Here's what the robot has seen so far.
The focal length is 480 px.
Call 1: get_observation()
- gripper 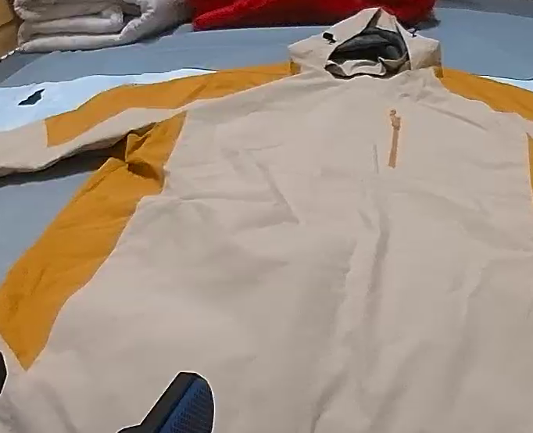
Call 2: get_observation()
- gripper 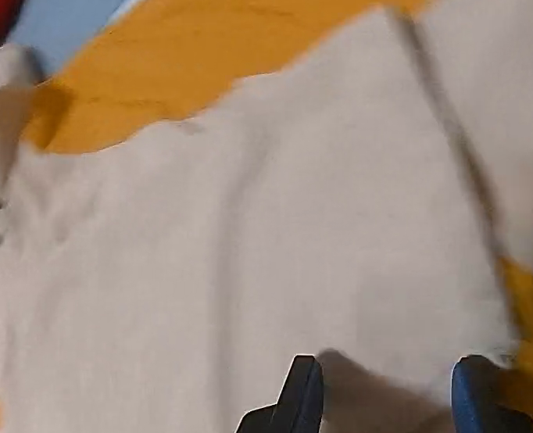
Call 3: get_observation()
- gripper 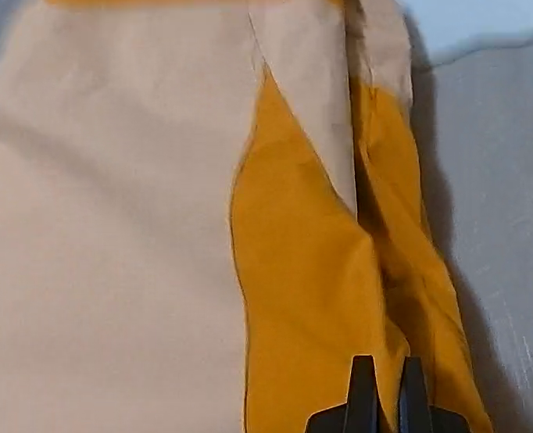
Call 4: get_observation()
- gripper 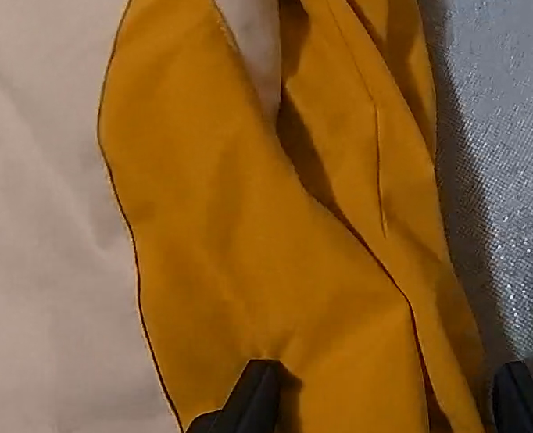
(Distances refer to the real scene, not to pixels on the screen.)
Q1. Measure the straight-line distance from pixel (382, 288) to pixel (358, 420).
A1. About 31 millimetres apart.

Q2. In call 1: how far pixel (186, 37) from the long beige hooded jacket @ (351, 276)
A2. They're about 881 millimetres apart.

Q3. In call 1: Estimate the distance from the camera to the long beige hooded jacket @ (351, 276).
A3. The camera is 386 millimetres from the long beige hooded jacket @ (351, 276).

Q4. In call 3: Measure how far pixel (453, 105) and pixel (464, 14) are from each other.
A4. approx 81 millimetres

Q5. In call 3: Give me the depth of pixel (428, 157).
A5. Roughly 249 millimetres from the viewpoint.

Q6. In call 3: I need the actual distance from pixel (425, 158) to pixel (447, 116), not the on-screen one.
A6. It's about 31 millimetres.

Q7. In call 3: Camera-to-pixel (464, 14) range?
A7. The camera is 285 millimetres from pixel (464, 14).

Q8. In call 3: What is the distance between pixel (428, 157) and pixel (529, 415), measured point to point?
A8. About 144 millimetres.

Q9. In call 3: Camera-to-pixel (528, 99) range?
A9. Looks like 240 millimetres.

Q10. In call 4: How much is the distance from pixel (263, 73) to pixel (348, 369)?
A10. Roughly 77 millimetres.

